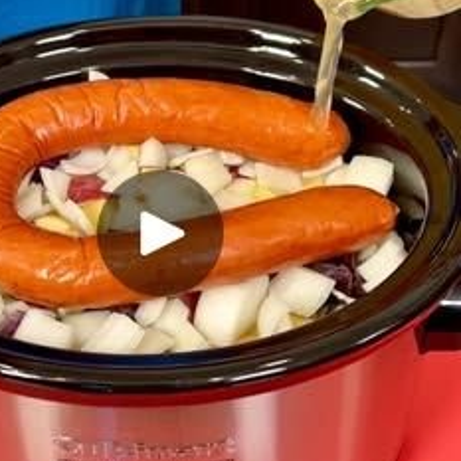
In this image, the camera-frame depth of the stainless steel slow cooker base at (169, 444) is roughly 110.1 cm.
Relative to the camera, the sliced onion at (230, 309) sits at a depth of 117.8 cm.
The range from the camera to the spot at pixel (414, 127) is 126.4 cm.
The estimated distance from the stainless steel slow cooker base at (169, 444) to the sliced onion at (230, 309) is 11.6 cm.
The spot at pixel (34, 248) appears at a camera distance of 116.8 cm.
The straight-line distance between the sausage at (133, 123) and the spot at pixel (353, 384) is 27.5 cm.
